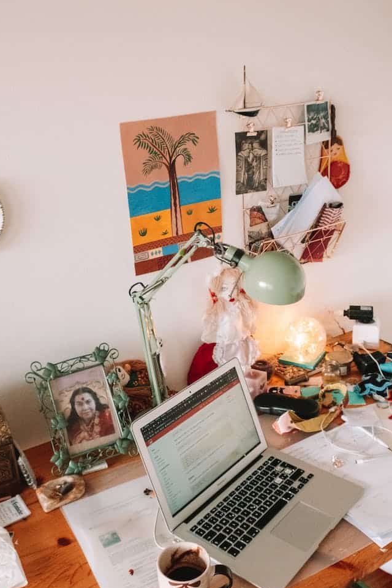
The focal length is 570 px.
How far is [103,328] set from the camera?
1.50 meters

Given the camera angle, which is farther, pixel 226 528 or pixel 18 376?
pixel 18 376

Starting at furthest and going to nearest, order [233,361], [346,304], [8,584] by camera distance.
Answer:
[346,304]
[233,361]
[8,584]

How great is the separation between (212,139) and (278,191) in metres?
0.27

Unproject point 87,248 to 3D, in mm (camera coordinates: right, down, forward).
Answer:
(-266, -111, 1409)

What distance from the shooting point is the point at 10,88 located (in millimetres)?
1221

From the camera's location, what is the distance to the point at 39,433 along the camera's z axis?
148 centimetres

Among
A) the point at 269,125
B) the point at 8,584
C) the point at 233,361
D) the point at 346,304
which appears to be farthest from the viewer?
the point at 346,304

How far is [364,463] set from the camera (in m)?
1.27

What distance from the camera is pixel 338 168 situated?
1.73 m

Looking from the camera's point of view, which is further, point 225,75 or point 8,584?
point 225,75

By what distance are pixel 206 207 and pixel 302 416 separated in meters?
0.60

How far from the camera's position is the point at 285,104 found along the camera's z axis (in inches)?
62.2

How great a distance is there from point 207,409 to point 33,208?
603mm

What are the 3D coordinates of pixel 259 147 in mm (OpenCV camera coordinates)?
(174, -400, 1570)

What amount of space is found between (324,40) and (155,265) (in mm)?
791

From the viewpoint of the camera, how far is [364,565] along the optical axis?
103 centimetres

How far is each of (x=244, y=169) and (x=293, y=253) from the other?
0.31 meters

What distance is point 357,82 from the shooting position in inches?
67.3

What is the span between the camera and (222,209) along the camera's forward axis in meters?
1.57

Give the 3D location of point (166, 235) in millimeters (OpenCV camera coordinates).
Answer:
(-78, -153, 1499)

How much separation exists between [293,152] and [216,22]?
399mm

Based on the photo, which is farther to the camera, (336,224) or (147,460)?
(336,224)
